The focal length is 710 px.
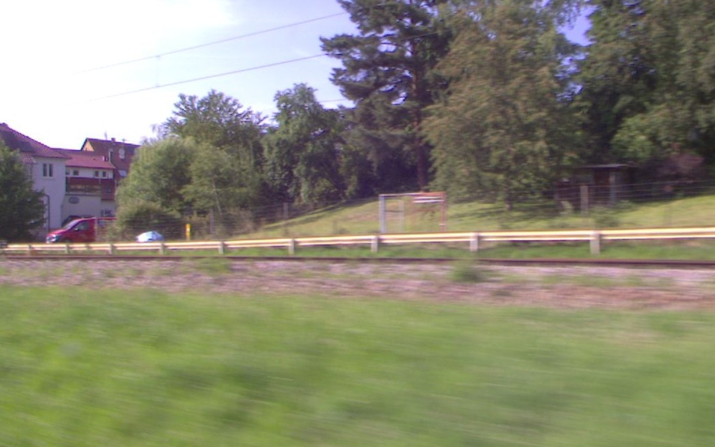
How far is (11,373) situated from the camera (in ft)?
21.7

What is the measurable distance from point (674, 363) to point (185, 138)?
58372 millimetres

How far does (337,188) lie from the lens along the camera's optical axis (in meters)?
56.5

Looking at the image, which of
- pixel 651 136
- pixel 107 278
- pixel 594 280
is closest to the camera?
pixel 594 280

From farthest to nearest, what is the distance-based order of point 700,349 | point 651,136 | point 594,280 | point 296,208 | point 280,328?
1. point 296,208
2. point 651,136
3. point 594,280
4. point 280,328
5. point 700,349

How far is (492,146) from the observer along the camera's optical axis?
35.1 metres

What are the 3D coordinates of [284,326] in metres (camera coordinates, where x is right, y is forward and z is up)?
(-0.75, 7.57, -1.05)

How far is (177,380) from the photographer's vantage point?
5.90 metres

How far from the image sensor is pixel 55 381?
20.3 feet

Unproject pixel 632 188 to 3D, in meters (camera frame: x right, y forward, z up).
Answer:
(13.99, 34.97, 1.72)

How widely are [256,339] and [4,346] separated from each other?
2.28 metres

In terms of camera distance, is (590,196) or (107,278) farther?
(590,196)

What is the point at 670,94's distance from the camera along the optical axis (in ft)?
113

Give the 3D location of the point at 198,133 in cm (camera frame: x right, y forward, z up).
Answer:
(-1327, 6195, 730)

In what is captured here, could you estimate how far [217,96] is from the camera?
2451 inches

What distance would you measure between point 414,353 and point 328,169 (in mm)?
49111

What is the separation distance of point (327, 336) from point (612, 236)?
14604 mm

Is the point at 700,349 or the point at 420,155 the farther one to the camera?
the point at 420,155

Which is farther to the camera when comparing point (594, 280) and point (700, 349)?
point (594, 280)

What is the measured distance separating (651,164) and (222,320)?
3070cm

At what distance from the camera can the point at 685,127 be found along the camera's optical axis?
33888 mm

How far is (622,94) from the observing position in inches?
1437

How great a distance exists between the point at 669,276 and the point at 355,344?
708cm
